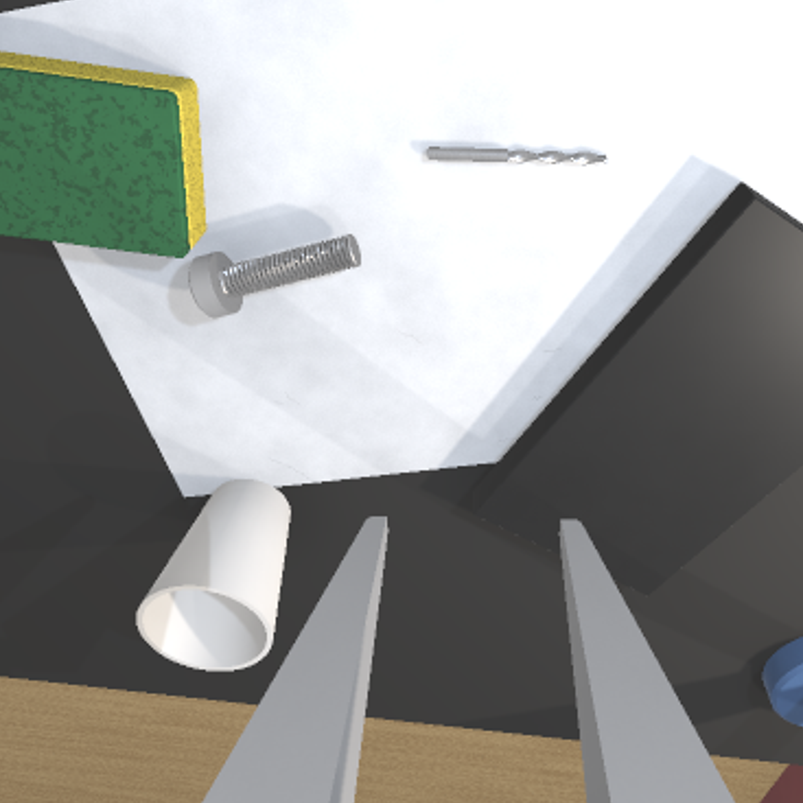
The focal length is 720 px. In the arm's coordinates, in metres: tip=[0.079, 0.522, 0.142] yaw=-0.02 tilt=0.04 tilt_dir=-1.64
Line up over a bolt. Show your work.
Bolt: pixel (230, 281)
Spot straight below the gripper: (478, 187)
Offset right in the image ≈ -0.115 m
Offset up in the image ≈ -0.039 m
Image right, in the arm's axes = (cos(yaw), sin(yaw)) = (cos(-0.02), sin(-0.02)) = (1.000, -0.020)
Image up, in the arm's axes = (-sin(yaw), cos(yaw)) = (0.020, 1.000)
Move = offset right × image right + offset up × image up = -0.115 × (1.000, -0.020) + (-0.039) × (0.020, 1.000) = (-0.116, -0.037) m
Goal = tip + move = (0.079, 0.522) + (-0.116, -0.037) = (-0.037, 0.485) m
Length of the move = √((-0.116)² + (-0.037)²) = 0.122 m
Lined up to begin with (within 0.02 m)? 0.122 ≥ 0.02, so no
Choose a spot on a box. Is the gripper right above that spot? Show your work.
Box: pixel (710, 394)
Spot straight below the gripper: (478, 187)
Offset right in the image ≈ 0.120 m
Offset up in the image ≈ -0.101 m
Image right, in the arm's axes = (cos(yaw), sin(yaw)) = (cos(-0.02), sin(-0.02)) = (1.000, -0.020)
Image up, in the arm's axes = (-sin(yaw), cos(yaw)) = (0.020, 1.000)
Move = offset right × image right + offset up × image up = 0.120 × (1.000, -0.020) + (-0.101) × (0.020, 1.000) = (0.118, -0.103) m
Goal = tip + move = (0.079, 0.522) + (0.118, -0.103) = (0.197, 0.419) m
Length of the move = √(0.118² + (-0.103)²) = 0.157 m
Lined up (within 0.02 m)? 0.157 ≥ 0.02, so no
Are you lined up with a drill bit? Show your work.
Drill bit: pixel (513, 156)
Spot straight below the gripper: (478, 187)
Offset right in the image ≈ 0.016 m
Offset up in the image ≈ 0.016 m
Image right, in the arm's axes = (cos(yaw), sin(yaw)) = (cos(-0.02), sin(-0.02)) = (1.000, -0.020)
Image up, in the arm's axes = (-sin(yaw), cos(yaw)) = (0.020, 1.000)
Move = offset right × image right + offset up × image up = 0.016 × (1.000, -0.020) + 0.016 × (0.020, 1.000) = (0.016, 0.016) m
Goal = tip + move = (0.079, 0.522) + (0.016, 0.016) = (0.095, 0.538) m
Length of the move = √(0.016² + 0.016²) = 0.023 m
Lined up (within 0.02 m)? 0.023 ≥ 0.02, so no
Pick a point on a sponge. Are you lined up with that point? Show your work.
Sponge: pixel (53, 147)
Spot straight below the gripper: (478, 187)
Offset right in the image ≈ -0.175 m
Offset up in the image ≈ 0.026 m
Image right, in the arm's axes = (cos(yaw), sin(yaw)) = (cos(-0.02), sin(-0.02)) = (1.000, -0.020)
Image up, in the arm's axes = (-sin(yaw), cos(yaw)) = (0.020, 1.000)
Move = offset right × image right + offset up × image up = -0.175 × (1.000, -0.020) + 0.026 × (0.020, 1.000) = (-0.174, 0.029) m
Goal = tip + move = (0.079, 0.522) + (-0.174, 0.029) = (-0.095, 0.551) m
Length of the move = √((-0.174)² + 0.029²) = 0.176 m
Lined up (within 0.02 m)? 0.176 ≥ 0.02, so no
